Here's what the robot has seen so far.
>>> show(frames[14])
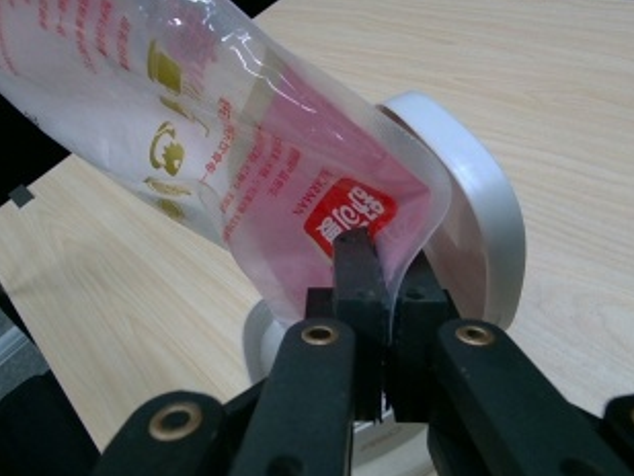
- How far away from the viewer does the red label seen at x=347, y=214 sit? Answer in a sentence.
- That's 11.3 cm.
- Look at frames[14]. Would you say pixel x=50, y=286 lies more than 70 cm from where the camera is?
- nope
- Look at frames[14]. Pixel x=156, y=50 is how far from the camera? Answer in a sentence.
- It's roughly 10.8 cm from the lens.
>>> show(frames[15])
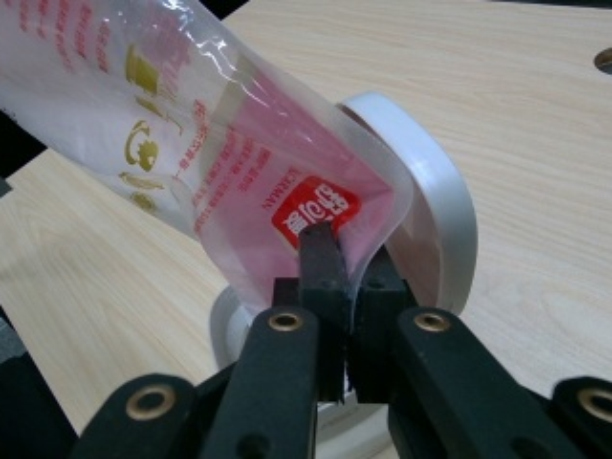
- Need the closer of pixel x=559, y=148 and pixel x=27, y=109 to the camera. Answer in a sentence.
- Pixel x=27, y=109 is in front.
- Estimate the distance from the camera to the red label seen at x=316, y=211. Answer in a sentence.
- I'd estimate 10.7 cm.
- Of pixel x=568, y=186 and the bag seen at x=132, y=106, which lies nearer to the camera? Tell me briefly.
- Should be the bag seen at x=132, y=106.
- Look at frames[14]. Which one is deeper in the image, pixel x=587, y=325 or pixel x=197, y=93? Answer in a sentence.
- Pixel x=587, y=325 lies farther out.
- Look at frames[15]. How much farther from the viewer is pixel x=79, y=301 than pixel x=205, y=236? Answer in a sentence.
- It's 23.2 cm farther away.
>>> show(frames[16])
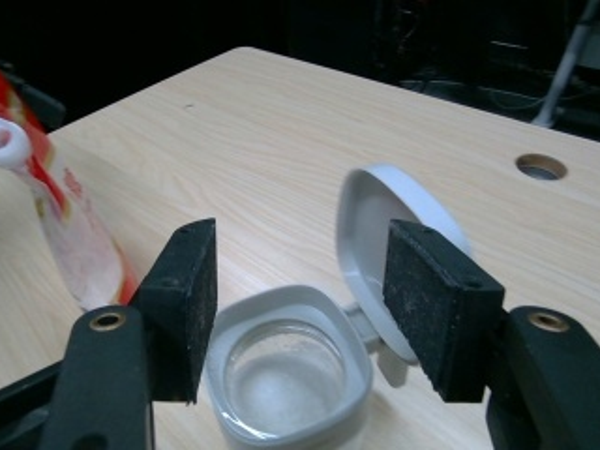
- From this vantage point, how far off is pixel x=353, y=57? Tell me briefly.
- Approximately 161.6 cm.
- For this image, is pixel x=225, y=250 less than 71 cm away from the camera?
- yep
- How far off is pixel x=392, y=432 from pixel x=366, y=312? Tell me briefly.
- Estimated: 11.2 cm.
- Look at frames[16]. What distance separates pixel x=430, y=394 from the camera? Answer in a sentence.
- I'd say 28.1 cm.
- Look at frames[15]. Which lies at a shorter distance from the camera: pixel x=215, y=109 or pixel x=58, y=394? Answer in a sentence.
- Pixel x=215, y=109 is closest.
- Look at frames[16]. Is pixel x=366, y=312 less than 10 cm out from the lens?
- nope
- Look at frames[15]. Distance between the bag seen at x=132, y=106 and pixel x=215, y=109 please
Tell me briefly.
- Best guess: 2.6 cm.
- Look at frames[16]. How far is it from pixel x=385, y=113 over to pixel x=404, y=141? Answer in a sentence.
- My estimate is 7.1 cm.
